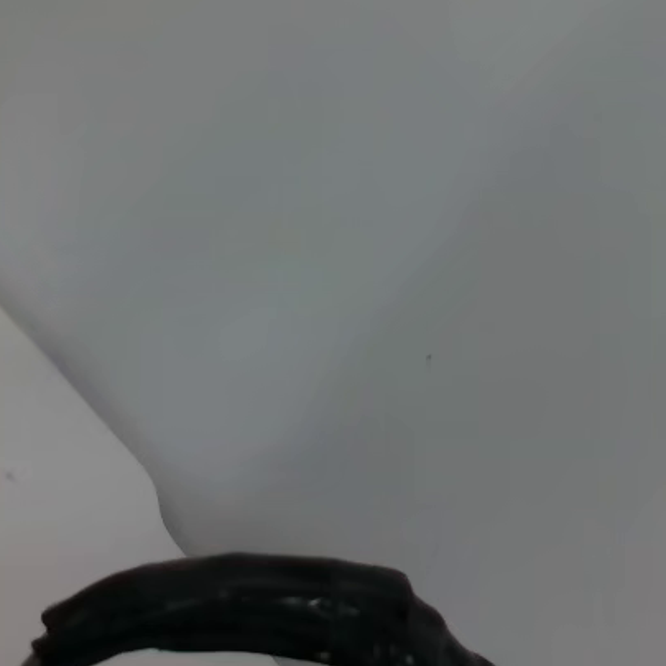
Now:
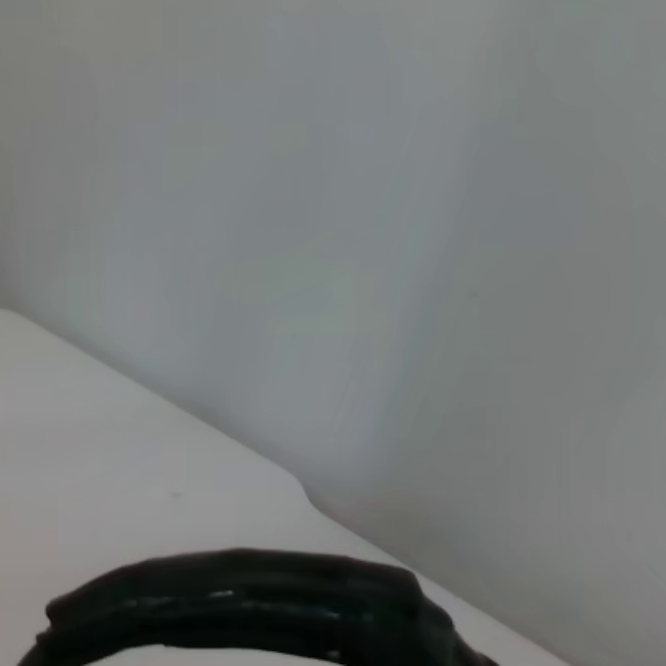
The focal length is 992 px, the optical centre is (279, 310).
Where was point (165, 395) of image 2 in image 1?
[22, 324]
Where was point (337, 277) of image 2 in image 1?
[271, 274]
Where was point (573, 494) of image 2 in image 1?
[466, 618]
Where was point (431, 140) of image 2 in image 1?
[434, 165]
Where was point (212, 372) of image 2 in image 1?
[88, 321]
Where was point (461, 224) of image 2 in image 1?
[437, 273]
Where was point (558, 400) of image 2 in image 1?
[484, 511]
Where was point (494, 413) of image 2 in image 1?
[405, 496]
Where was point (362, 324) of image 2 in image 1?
[283, 338]
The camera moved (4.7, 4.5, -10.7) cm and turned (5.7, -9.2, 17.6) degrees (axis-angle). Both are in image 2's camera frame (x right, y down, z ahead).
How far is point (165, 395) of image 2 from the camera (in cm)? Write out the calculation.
Match in image 1: (22, 324)
Lens distortion: small
Without the rotation = (22, 324) rotated by (-5.7, 9.2, -17.6) degrees = (213, 472)
Disparity in y = 472 − 395 = 77 px
Pixels from centre = 472 − 310 = 162 px
Depth = (focal length × move down − pixels from centre × move ahead) ÷ disparity = (992 × 4.5 − 162 × (-10.7)) ÷ 77 = (4464 − (-1733.4)) ÷ 77 = 6197.4 ÷ 77 = 80.5 cm
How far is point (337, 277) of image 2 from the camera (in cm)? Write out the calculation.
Match in image 1: (271, 274)
Lens distortion: small
Without the rotation = (271, 274) rotated by (-5.7, 9.2, -17.6) degrees = (434, 351)
Disparity in x = 434 − 337 = 97 px
Pixels from centre = 434 − 279 = 155 px
Depth = (focal length × move right − pixels from centre × move ahead) ÷ disparity = (992 × 4.7 − 155 × (-10.7)) ÷ 97 = (4662.4 − (-1658.5)) ÷ 97 = 6320.9 ÷ 97 = 65.2 cm
